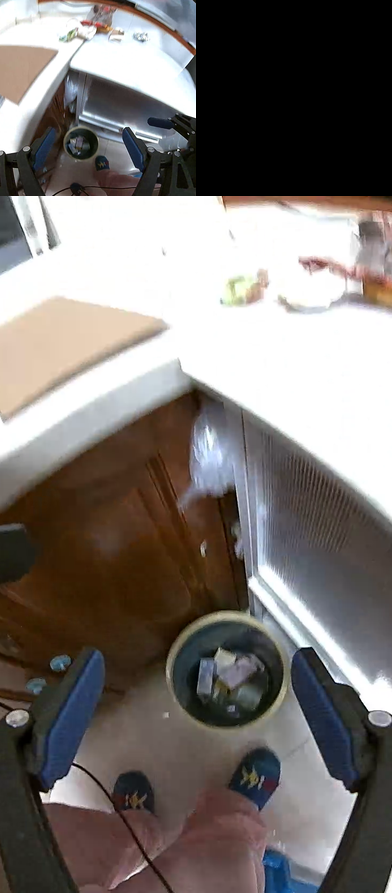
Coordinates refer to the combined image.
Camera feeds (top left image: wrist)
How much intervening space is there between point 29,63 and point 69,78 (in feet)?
0.419

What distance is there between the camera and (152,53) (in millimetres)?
373

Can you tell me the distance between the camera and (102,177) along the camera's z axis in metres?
0.550

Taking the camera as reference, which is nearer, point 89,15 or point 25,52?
point 25,52

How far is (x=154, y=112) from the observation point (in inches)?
12.87

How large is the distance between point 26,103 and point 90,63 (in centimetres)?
16.8

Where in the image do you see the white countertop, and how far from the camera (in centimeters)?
[121,63], 26.4 centimeters

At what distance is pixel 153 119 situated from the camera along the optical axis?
17.9 cm

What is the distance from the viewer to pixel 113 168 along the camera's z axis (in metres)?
0.747

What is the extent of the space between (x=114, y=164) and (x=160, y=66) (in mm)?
851

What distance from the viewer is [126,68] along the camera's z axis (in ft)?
0.842

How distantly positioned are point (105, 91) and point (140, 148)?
0.259 m

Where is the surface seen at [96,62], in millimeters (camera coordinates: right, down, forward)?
(-2, -88, 242)

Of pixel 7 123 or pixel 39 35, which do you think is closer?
pixel 7 123

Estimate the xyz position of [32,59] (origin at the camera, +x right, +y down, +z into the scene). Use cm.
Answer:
(-15.4, -9.5, 19.1)

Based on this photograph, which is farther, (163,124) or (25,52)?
(25,52)

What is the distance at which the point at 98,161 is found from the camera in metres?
0.720

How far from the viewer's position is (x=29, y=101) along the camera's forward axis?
0.150m
